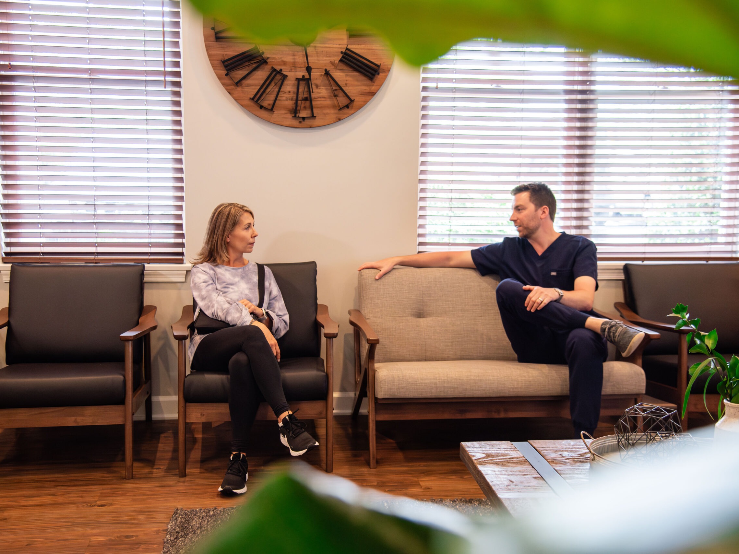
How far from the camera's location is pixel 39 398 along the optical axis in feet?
7.25

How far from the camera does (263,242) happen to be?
3080 mm

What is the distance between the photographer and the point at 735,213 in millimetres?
3429

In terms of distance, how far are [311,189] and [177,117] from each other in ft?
2.81

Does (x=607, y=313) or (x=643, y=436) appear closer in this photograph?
(x=643, y=436)

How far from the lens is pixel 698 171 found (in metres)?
3.36

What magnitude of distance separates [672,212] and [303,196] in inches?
91.1

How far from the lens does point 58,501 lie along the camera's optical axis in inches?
83.0

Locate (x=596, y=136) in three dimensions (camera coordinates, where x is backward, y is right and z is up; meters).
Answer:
(-3.32, 1.41, 0.87)

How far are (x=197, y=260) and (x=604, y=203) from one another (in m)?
2.47

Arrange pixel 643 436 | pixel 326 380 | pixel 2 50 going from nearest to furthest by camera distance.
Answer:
pixel 643 436, pixel 326 380, pixel 2 50

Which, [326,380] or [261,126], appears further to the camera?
[261,126]

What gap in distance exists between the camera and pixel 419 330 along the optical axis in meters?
2.82

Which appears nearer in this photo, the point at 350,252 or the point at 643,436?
the point at 643,436

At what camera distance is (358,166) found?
10.2 feet

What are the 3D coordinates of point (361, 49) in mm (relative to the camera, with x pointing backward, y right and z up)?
(-2961, -46, 1265)

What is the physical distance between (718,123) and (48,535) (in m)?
4.09

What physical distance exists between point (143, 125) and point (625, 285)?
2.92 meters

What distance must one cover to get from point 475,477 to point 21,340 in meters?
2.30

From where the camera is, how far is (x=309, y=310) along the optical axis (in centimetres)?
282

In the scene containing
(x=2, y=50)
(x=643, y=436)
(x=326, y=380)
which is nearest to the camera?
(x=643, y=436)

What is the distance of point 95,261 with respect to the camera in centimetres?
302

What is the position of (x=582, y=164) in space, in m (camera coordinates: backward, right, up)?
(-3.32, 1.32, 0.70)
